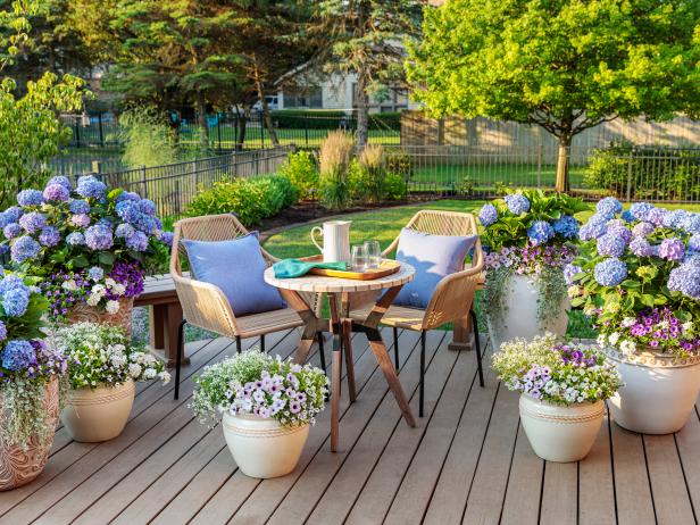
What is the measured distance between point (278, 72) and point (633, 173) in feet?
38.3

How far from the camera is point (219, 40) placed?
23359 millimetres

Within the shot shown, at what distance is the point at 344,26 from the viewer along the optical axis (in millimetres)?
20875

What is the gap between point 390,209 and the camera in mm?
14375

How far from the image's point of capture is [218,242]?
5.39 m

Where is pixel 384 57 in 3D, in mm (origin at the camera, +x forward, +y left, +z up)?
(20766, -852, 5045)

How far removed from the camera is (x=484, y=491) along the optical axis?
381 cm

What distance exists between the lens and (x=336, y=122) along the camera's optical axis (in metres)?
35.3

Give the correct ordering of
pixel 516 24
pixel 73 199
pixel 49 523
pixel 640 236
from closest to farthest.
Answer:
pixel 49 523 < pixel 640 236 < pixel 73 199 < pixel 516 24

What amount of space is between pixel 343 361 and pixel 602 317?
1860mm

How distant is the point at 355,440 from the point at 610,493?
4.29 feet

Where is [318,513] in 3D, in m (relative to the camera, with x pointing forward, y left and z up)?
(3.64, 0.13, -1.08)

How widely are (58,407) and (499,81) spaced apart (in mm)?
12684

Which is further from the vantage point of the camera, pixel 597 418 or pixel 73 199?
pixel 73 199

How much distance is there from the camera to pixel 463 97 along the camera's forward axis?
619 inches

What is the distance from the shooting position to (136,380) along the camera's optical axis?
446 cm

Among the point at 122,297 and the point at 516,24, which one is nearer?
the point at 122,297

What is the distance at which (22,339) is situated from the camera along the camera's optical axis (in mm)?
3812

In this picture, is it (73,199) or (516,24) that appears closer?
(73,199)

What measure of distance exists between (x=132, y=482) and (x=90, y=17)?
23450 millimetres

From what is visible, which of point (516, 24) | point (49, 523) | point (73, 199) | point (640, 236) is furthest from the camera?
point (516, 24)

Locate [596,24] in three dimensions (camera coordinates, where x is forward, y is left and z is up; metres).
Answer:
(14.59, -4.25, 4.11)

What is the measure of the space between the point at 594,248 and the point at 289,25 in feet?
62.7
